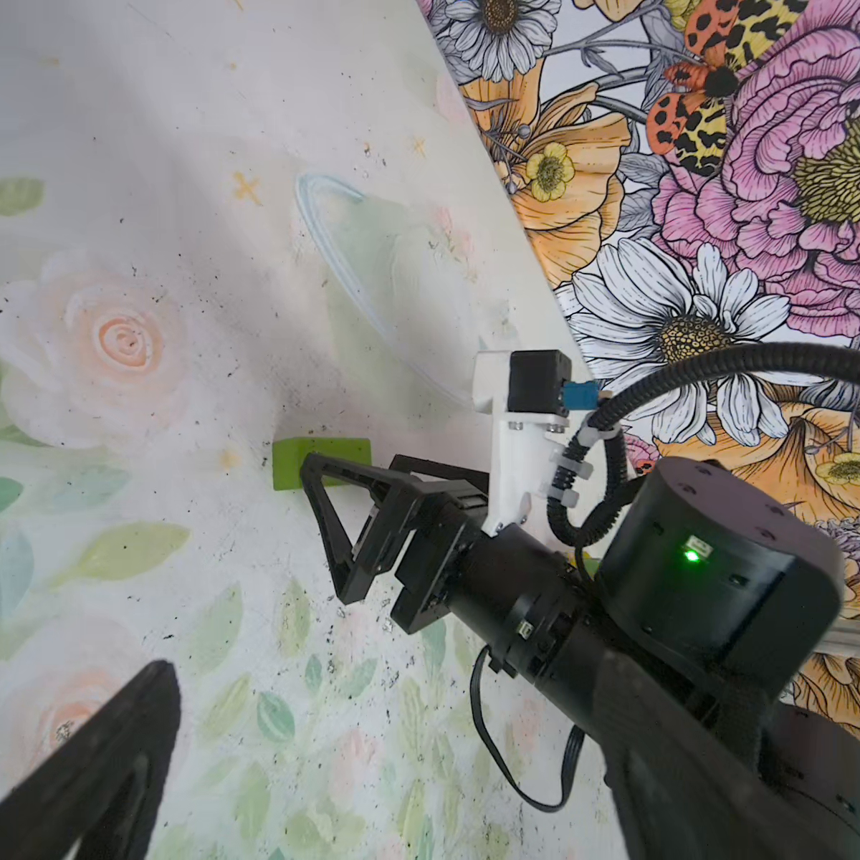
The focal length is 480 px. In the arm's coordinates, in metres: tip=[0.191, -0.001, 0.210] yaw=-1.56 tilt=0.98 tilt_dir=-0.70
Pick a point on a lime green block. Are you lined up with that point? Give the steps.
Lime green block: at (291, 449)
Spot straight below the gripper: (97, 597)
Offset right in the image ~ 0.093 m
Offset up in the image ~ 0.075 m
Image right, in the arm's axes = (cos(yaw), sin(yaw)) = (cos(-1.56), sin(-1.56)) = (0.011, -1.000)
Image up, in the arm's axes = (-sin(yaw), cos(yaw)) = (1.000, 0.011)
Move = offset right * image right + offset up * image up = 0.093 * (0.011, -1.000) + 0.075 * (1.000, 0.011) = (0.076, -0.092) m
Target = tip + move = (0.191, -0.001) + (0.076, -0.092) = (0.267, -0.093) m
Length of the move = sqrt(0.076**2 + (-0.092)**2) = 0.119 m
Lined up (within 0.02 m)? 0.119 >= 0.02, so no
